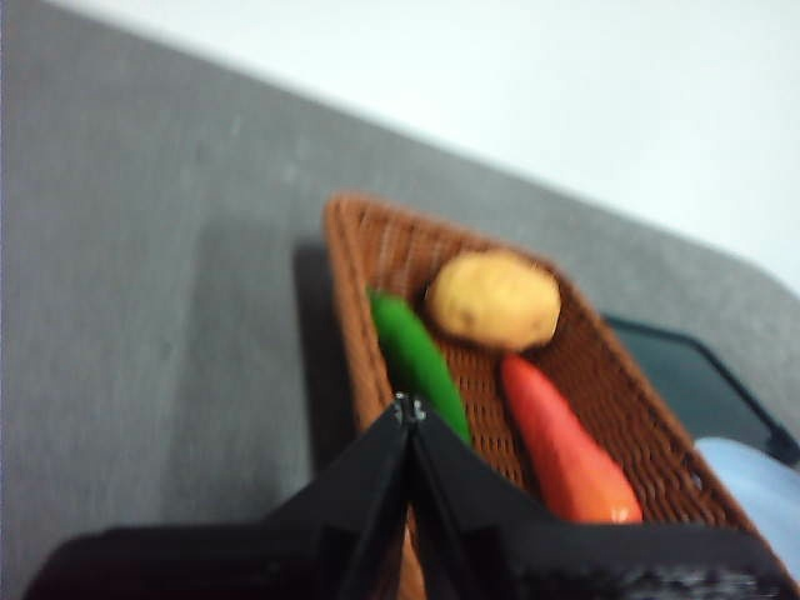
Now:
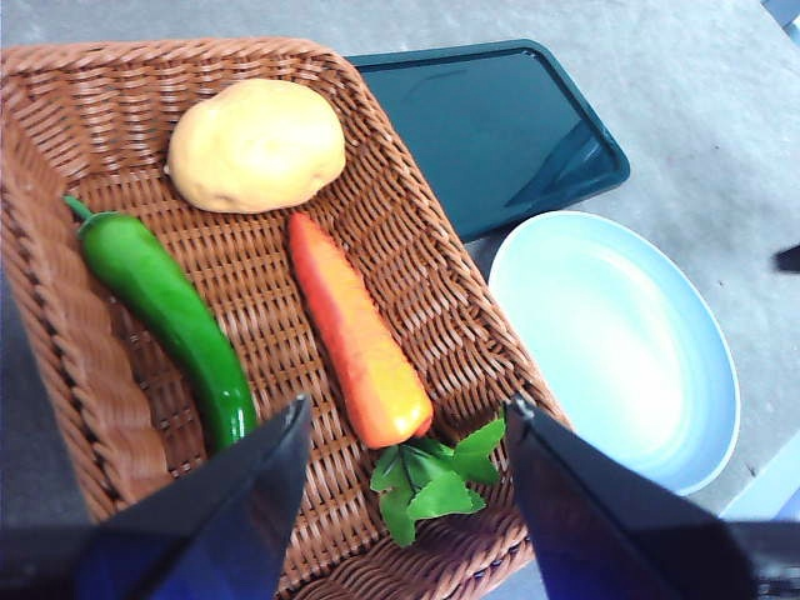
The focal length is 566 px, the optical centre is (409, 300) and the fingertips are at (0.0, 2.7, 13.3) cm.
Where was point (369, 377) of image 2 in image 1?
[580, 466]
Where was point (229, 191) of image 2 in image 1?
[473, 311]
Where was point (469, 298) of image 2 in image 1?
[673, 444]
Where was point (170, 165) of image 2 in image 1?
[431, 291]
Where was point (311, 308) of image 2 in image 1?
[518, 416]
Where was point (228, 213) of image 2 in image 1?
[459, 338]
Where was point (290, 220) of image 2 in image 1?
[505, 357]
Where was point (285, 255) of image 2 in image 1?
[494, 382]
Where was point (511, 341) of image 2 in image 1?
[723, 488]
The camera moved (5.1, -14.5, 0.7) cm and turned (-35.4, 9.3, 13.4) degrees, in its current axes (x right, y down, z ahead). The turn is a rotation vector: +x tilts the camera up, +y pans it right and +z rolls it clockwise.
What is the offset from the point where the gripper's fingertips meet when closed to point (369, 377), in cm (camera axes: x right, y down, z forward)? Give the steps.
Same point in image 1: (580, 466)
Lens distortion: small
Without the rotation = (580, 466) rotated by (35.4, -9.3, -13.4) degrees = (477, 73)
Shift in y = 73 - 377 = -304 px
Pixels from centre = 73 - 300 = -227 px
Depth = (focal length * move down - pixels from centre * move ahead) / shift = (566 * (-14.5) - (-227) * 0.7) / (-304) = (-8207 - (-158.9)) / (-304) = -8048.1 / (-304) = 26.5 cm
Right of the camera = (x - centre x) * depth / focal length = (369 - 409) * 26.5 / 566 = -1.9 cm
Down from the camera = (y - centre y) * depth / focal length = (377 - 300) * 26.5 / 566 = 3.6 cm
From the fingertips = (right, down, depth) - fingertips = (-1.9, 3.6, 26.5) - (0.0, 2.7, 13.3) = (-1.9, 0.9, 13.2) cm
Would closing now pinch that exact spot? no
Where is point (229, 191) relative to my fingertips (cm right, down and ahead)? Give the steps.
Same point in image 1: (473, 311)
Lens distortion: small
Without the rotation = (473, 311) rotated by (35.4, -9.3, -13.4) degrees = (335, -90)
Shift in y = -90 - 191 = -281 px
Pixels from centre = -90 - 300 = -390 px
Depth = (focal length * move down - pixels from centre * move ahead) / shift = (566 * (-14.5) - (-390) * 0.7) / (-281) = (-8207 - (-273)) / (-281) = -7934 / (-281) = 28.2 cm
Right of the camera = (x - centre x) * depth / focal length = (229 - 409) * 28.2 / 566 = -9.0 cm
Down from the camera = (y - centre y) * depth / focal length = (191 - 300) * 28.2 / 566 = -5.4 cm
From the fingertips = (right, down, depth) - fingertips = (-9.0, -5.4, 28.2) - (0.0, 2.7, 13.3) = (-9.0, -8.1, 14.9) cm
Would closing now pinch that exact spot? no
